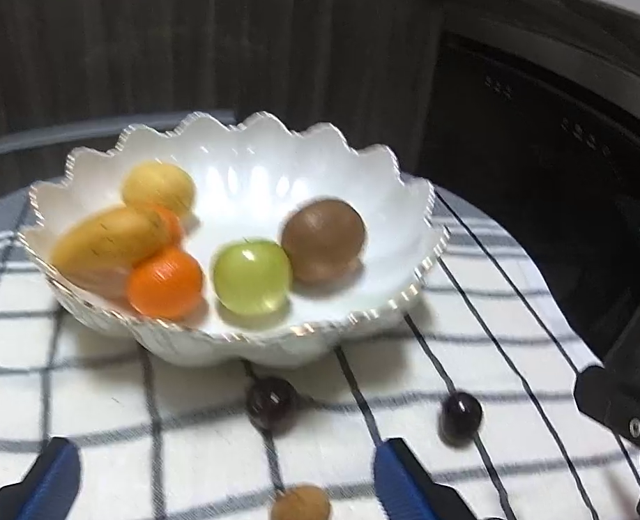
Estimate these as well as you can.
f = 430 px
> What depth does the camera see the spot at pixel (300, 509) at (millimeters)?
Depth: 154 mm.
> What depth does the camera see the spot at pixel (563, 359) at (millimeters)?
Depth: 290 mm.
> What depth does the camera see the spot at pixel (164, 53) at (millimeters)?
Depth: 679 mm.
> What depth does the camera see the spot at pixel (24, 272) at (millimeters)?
Depth: 275 mm.
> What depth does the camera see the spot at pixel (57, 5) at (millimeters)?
Depth: 550 mm.
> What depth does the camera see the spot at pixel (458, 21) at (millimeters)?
Depth: 700 mm.
